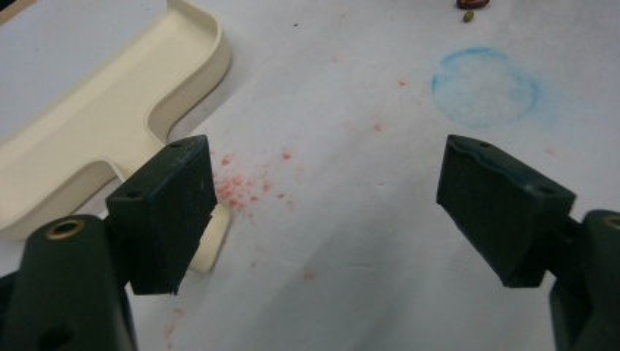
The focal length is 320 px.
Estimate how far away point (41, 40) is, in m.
0.27
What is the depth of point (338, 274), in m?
0.13
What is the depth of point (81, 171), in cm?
15.6
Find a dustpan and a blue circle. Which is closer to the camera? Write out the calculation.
Dustpan: at (87, 132), depth ≈ 19.8 cm
Blue circle: at (483, 88), depth ≈ 14.9 cm
Depths: 14.9 < 19.8
Closer: blue circle
